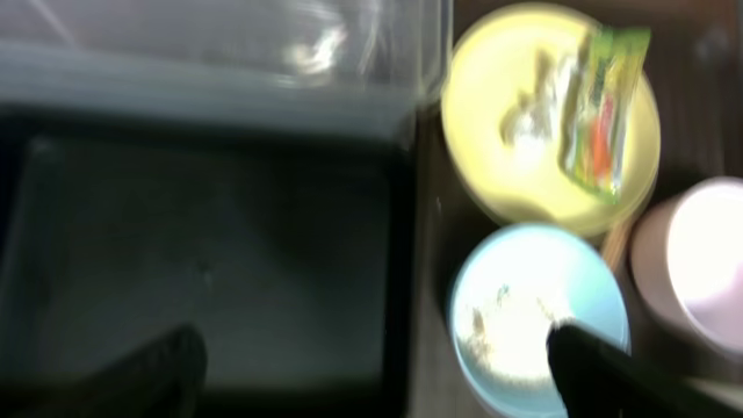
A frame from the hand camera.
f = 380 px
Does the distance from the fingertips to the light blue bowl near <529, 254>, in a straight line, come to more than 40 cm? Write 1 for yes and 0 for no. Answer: 0
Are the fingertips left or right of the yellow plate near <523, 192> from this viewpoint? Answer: left
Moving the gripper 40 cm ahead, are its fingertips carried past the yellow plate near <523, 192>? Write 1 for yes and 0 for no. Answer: 1
